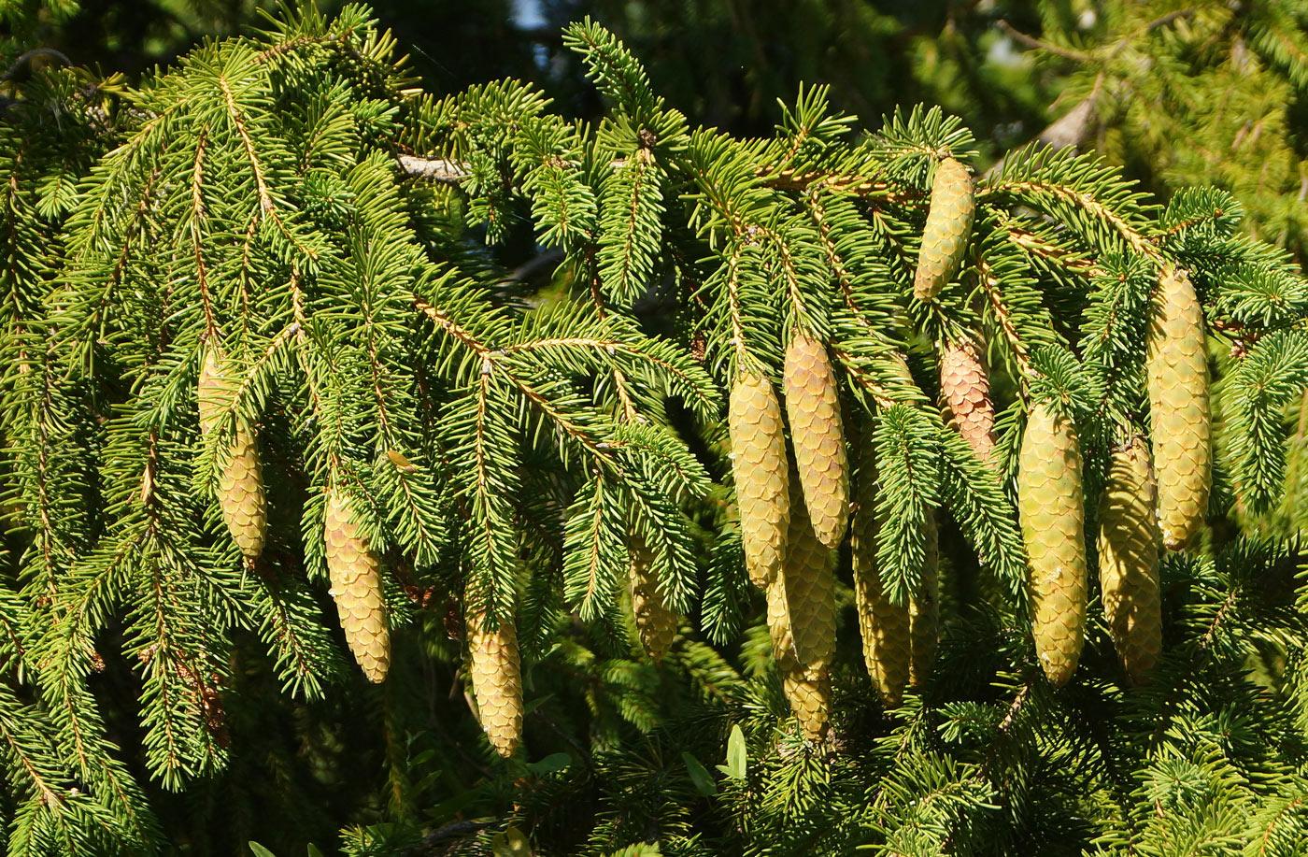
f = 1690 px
I'd like the real length of the elongated cone at (1055, 536), please. Give it in cm. Answer in JSON.
=> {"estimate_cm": 12.3}
How wide do my fingers need to spread to hold the elongated cone at (1055, 536) in cm? Answer in JSON.
=> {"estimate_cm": 2.6}
Looking at this photo, what's the depth of the elongated cone at (1055, 536) in cm? Answer in JSON.
=> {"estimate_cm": 73.7}
